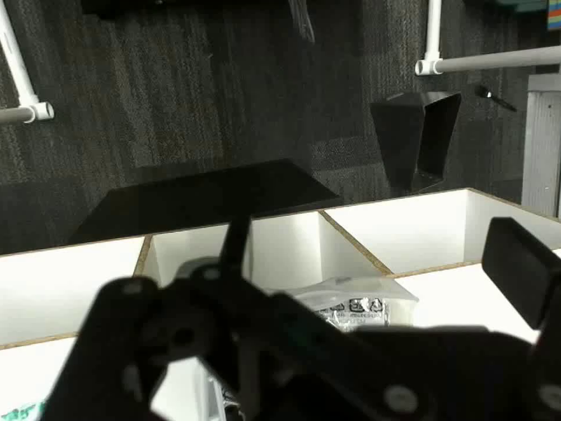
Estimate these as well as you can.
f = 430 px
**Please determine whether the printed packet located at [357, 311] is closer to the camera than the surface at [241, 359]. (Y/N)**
N

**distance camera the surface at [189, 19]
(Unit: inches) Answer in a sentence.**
In camera coordinates, the surface at [189, 19] has a depth of 42.9 in.

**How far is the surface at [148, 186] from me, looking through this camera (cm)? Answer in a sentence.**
The depth of the surface at [148, 186] is 114.3 cm.

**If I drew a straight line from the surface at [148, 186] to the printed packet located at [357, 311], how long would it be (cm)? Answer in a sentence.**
The printed packet located at [357, 311] lies at a distance from the surface at [148, 186] of about 91.7 cm.

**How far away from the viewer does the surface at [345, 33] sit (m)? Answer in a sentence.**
Relative to the camera, the surface at [345, 33] sits at a depth of 1.170 m.

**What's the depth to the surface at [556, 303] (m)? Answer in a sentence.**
Relative to the camera, the surface at [556, 303] sits at a depth of 0.094 m.

